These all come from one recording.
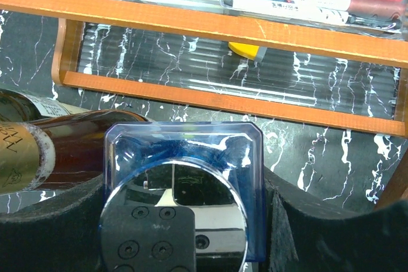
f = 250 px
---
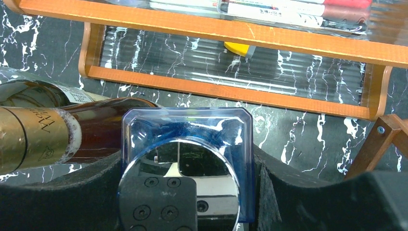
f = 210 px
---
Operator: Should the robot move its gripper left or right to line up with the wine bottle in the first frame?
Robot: Left
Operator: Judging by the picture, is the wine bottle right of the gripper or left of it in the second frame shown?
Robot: Left
